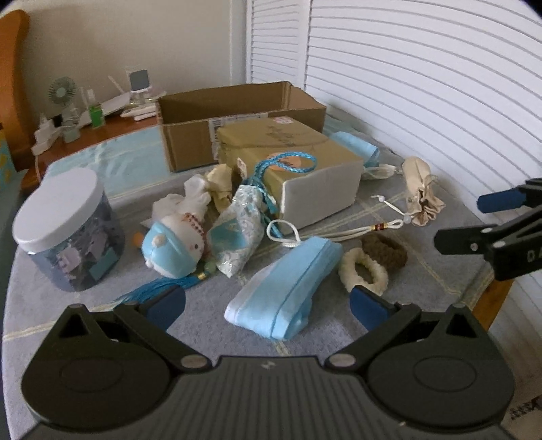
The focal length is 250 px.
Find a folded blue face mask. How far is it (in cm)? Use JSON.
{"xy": [285, 288], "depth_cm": 15.0}
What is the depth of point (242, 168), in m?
0.239
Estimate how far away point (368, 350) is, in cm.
6.3
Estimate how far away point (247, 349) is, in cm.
15.5
